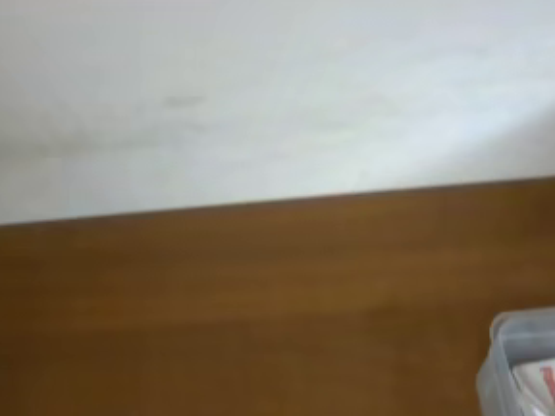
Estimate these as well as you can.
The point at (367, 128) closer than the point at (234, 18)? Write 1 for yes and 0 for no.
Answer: 0
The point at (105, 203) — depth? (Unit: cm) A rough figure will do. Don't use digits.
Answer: Seventy-three centimetres.
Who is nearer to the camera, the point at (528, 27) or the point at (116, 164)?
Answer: The point at (528, 27).
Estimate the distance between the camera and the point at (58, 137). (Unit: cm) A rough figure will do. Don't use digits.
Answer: Sixty-four centimetres.
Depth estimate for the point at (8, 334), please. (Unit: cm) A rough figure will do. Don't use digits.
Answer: Sixty-six centimetres.
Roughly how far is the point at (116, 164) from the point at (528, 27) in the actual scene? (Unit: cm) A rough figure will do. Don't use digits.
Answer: Forty-two centimetres.
